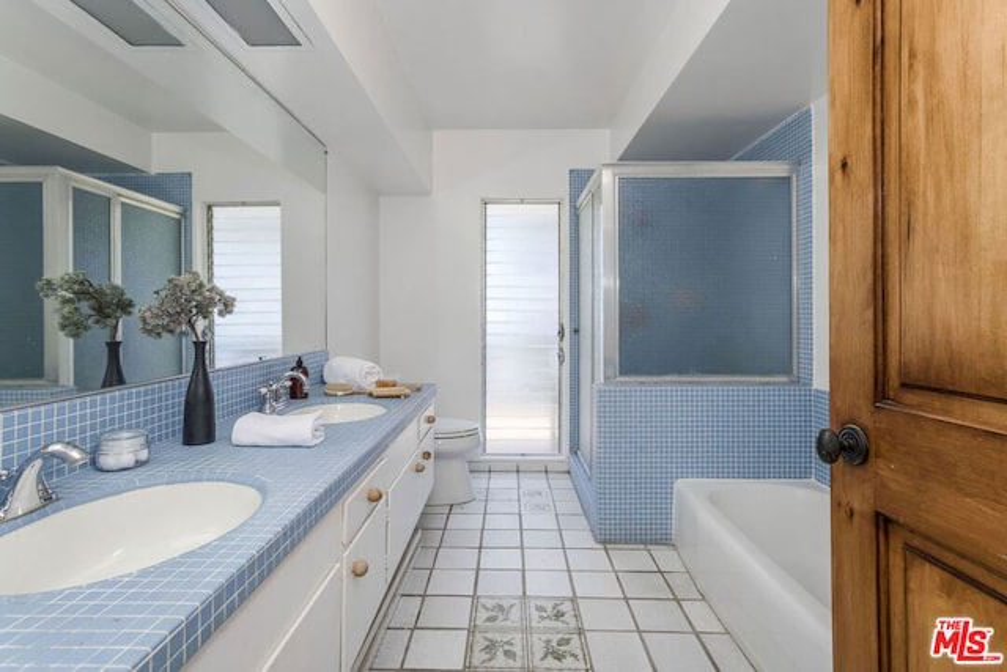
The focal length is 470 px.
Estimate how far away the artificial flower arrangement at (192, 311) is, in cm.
135.2
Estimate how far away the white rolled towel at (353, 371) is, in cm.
231.2
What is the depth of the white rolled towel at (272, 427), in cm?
127.8
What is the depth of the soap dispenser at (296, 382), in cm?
205.9
